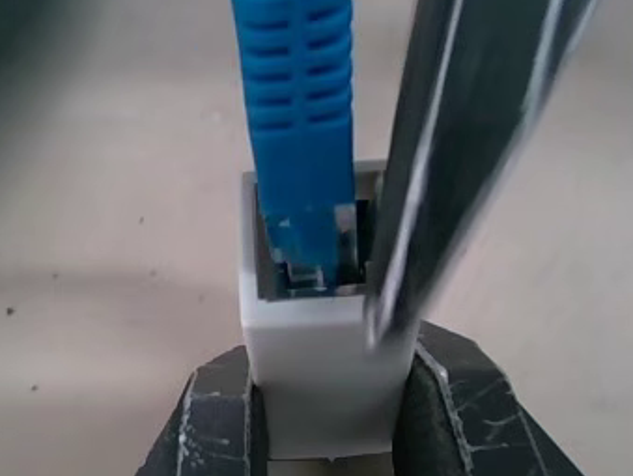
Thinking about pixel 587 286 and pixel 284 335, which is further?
pixel 587 286

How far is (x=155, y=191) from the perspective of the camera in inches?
4.89

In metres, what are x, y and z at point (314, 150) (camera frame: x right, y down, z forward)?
(0.000, -0.008, 0.068)

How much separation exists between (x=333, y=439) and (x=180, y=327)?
0.098ft

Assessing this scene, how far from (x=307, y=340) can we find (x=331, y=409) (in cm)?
1.3

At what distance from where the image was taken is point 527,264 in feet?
0.380

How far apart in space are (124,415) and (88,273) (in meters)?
0.026

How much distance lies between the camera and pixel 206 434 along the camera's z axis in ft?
0.228

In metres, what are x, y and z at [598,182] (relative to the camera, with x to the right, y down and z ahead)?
(0.047, -0.009, 0.128)

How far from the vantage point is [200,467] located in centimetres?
6.5

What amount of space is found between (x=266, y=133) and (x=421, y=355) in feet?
0.104

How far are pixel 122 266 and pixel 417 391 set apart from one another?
0.055 meters

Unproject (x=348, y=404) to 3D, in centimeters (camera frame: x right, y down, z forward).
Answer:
(0.4, 1.9, 8.4)

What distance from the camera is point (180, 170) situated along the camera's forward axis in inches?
5.01

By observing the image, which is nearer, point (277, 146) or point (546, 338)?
point (277, 146)

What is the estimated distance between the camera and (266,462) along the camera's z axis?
7.7 cm

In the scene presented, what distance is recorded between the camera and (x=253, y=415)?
73 mm

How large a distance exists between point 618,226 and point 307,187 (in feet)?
0.236

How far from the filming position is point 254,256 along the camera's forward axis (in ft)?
0.257

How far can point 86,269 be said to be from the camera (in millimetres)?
114

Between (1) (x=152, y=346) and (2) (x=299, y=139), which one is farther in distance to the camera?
(1) (x=152, y=346)
